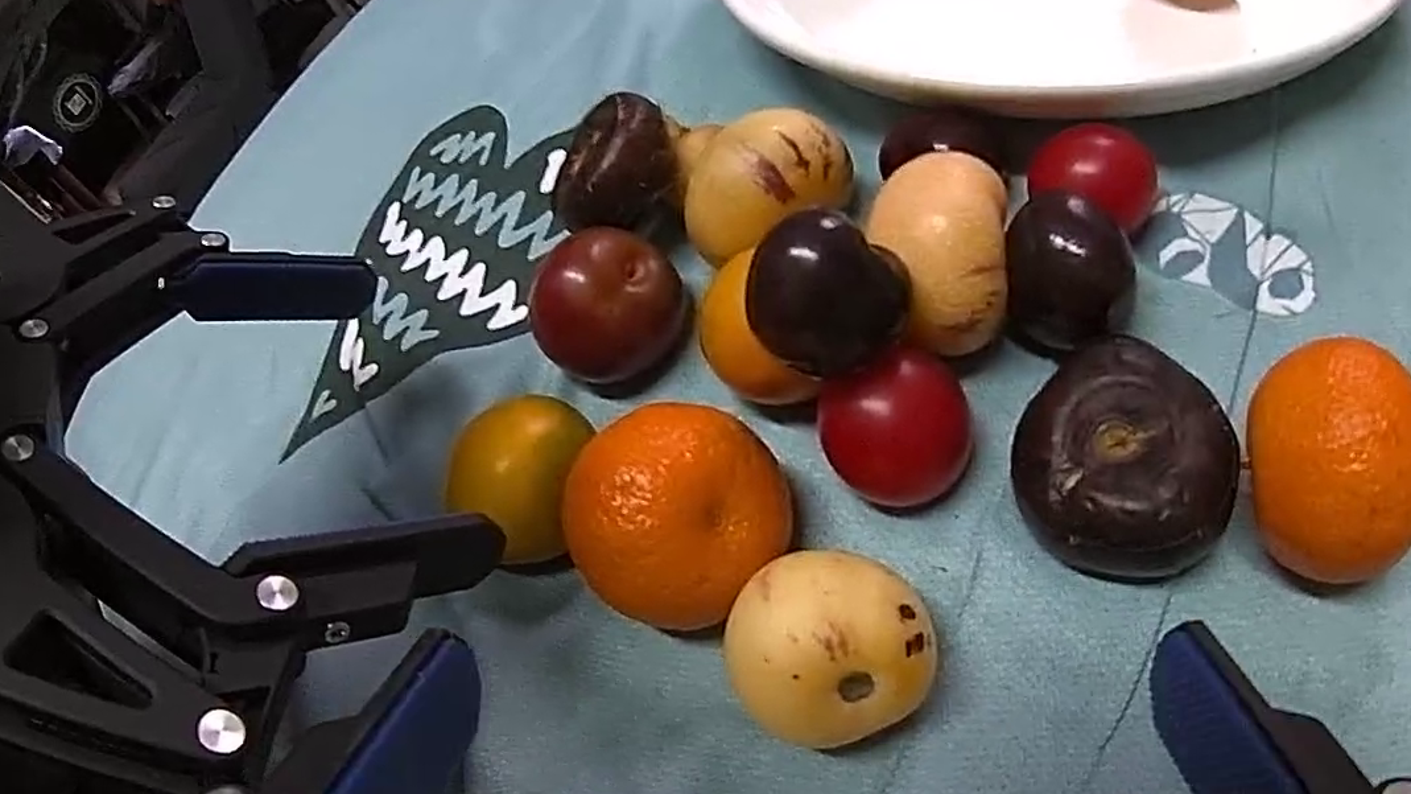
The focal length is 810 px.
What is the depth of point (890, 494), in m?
0.162
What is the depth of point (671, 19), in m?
0.294
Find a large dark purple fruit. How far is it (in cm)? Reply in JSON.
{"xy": [1126, 457], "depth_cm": 14.3}
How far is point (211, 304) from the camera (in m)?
0.159
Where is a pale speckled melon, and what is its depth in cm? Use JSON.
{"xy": [829, 649], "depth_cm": 13.2}
